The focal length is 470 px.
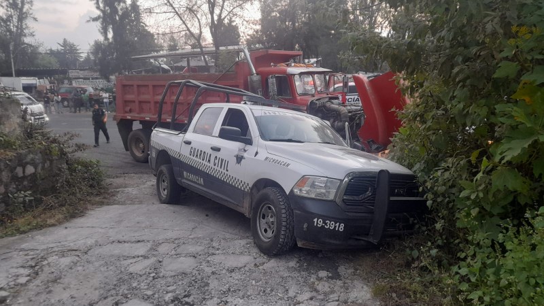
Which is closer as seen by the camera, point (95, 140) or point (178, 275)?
point (178, 275)

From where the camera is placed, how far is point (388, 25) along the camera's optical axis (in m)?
4.96

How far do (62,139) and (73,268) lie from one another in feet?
12.0

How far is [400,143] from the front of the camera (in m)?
5.91

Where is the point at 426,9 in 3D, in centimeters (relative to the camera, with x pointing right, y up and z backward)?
(136, 126, -413)

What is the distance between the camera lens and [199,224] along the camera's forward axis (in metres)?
6.52

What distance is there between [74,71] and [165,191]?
57999 mm

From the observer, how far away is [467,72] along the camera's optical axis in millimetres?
3828

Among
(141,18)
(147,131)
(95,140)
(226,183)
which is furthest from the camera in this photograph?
(141,18)

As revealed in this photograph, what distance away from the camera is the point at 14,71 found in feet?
172

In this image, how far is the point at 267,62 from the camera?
41.4 ft

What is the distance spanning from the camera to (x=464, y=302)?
3822mm

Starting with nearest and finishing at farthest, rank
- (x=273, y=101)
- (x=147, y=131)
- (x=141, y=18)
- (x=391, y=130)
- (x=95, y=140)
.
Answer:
(x=273, y=101) < (x=391, y=130) < (x=147, y=131) < (x=95, y=140) < (x=141, y=18)

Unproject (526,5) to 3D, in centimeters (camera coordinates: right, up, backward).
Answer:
(186, 108, -343)

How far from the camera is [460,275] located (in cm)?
405

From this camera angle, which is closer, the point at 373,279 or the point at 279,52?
the point at 373,279

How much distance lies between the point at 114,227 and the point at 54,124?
2171 centimetres

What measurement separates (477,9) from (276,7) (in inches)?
1031

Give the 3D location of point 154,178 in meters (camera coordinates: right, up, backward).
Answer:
(-2.52, -0.55, -10.08)

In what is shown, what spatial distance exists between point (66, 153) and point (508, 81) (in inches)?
258

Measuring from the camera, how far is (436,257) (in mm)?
4535

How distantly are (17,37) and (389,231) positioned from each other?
57685mm
